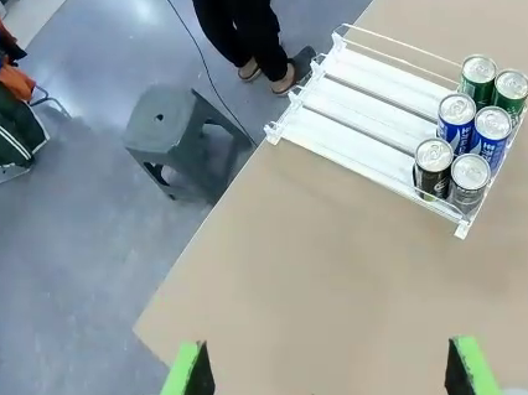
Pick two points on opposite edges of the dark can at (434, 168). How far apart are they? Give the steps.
Real size: about 4.7 cm
Opposite edges: (415, 166), (449, 171)
Size in pixels = sqrt((449 - 415)^2 + (171 - 166)^2) = 34 px
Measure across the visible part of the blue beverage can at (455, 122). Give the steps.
Real size: about 5.0 cm
Opposite edges: (438, 121), (474, 125)
Size in pixels = sqrt((474 - 438)^2 + (125 - 121)^2) = 36 px
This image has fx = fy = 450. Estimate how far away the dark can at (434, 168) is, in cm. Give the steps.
Depth = focal length * real size / size in pixels = 450 * 4.7 / 34 = 62.2 cm
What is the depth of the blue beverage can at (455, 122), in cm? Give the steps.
Depth = focal length * real size / size in pixels = 450 * 5.0 / 36 = 62.5 cm
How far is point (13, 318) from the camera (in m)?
1.771
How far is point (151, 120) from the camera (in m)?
1.446
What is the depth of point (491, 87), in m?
0.597
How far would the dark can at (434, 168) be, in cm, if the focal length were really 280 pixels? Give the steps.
Depth = focal length * real size / size in pixels = 280 * 4.7 / 34 = 38.7 cm
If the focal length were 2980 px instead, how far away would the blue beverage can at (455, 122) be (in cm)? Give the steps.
Depth = focal length * real size / size in pixels = 2980 * 5.0 / 36 = 413.9 cm
